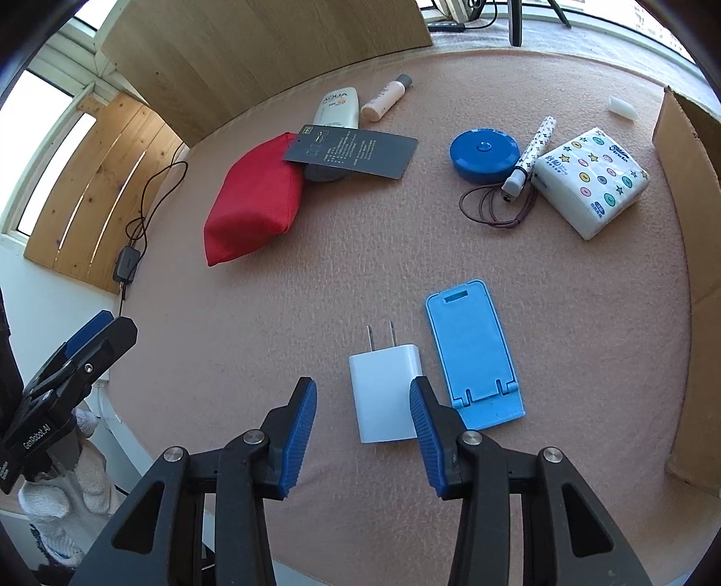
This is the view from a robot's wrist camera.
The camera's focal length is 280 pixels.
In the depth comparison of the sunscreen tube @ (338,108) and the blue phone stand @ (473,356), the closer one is the blue phone stand.
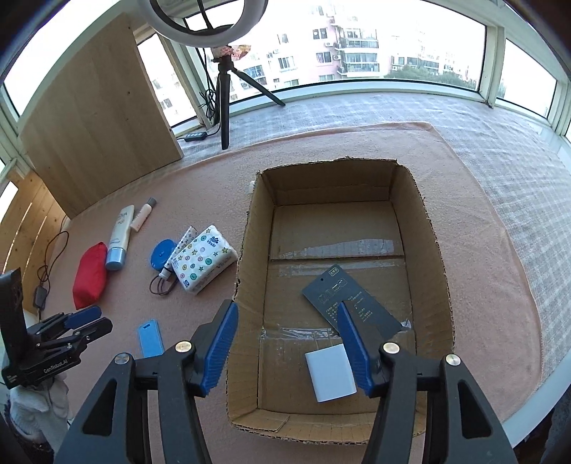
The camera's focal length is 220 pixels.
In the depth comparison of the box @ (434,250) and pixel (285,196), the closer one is the box @ (434,250).
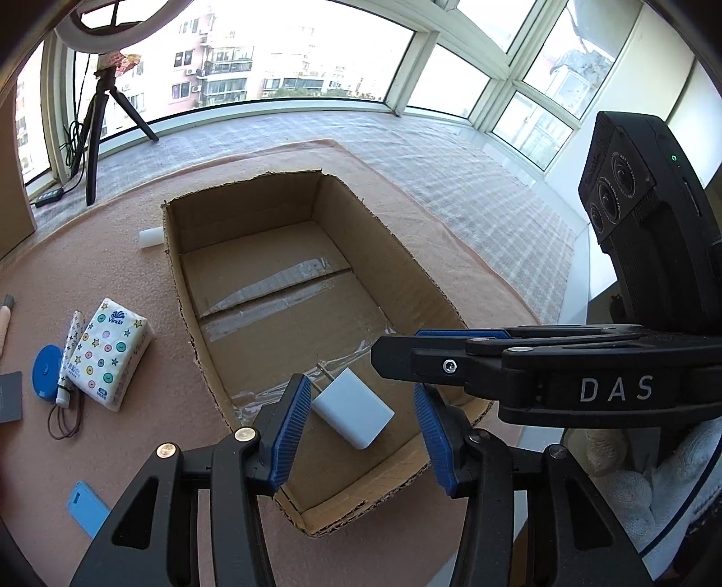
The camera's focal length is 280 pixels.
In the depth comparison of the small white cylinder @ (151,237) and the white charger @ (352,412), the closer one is the white charger.
